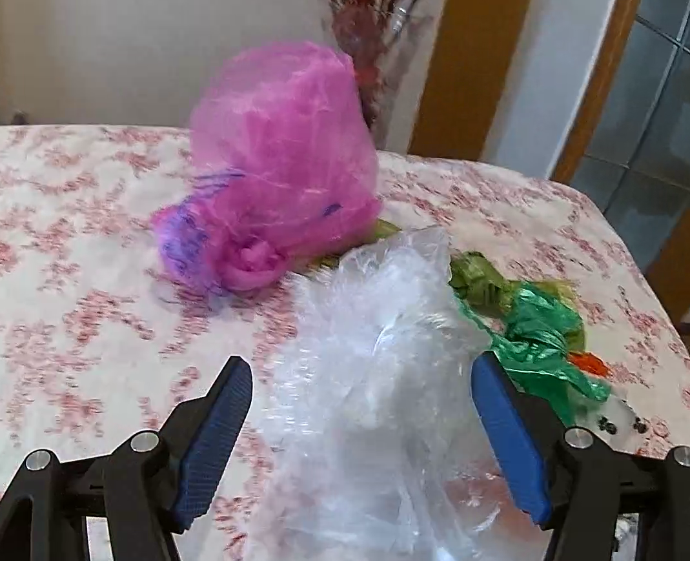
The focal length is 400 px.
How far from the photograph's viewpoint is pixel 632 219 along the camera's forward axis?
4.255ft

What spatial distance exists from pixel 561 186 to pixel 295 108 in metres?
0.343

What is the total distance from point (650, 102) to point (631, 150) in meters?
0.198

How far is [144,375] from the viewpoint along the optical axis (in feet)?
0.593

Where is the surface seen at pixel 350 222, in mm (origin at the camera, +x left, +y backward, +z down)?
(-4, -246, -36)

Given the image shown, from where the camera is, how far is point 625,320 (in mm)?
266

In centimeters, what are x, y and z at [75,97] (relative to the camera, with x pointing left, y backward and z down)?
(64.0, -70.2, -41.3)

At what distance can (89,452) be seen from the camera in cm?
14.4

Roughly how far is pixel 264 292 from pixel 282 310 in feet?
0.055

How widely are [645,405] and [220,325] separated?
28.0 cm

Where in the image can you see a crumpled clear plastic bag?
(383, 388)

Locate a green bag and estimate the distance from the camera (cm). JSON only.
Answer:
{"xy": [539, 336], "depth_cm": 19.8}

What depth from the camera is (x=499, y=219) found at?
0.340 metres

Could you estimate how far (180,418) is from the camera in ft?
0.279

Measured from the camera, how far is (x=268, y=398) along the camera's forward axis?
0.186 m

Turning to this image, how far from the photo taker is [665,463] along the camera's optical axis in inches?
2.29

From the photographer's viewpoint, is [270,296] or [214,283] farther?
[270,296]

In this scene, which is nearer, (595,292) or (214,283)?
(214,283)

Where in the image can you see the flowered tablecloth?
(10,259)

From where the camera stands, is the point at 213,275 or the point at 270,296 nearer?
the point at 213,275

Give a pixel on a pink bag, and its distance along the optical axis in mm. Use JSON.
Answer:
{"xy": [281, 181], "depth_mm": 212}
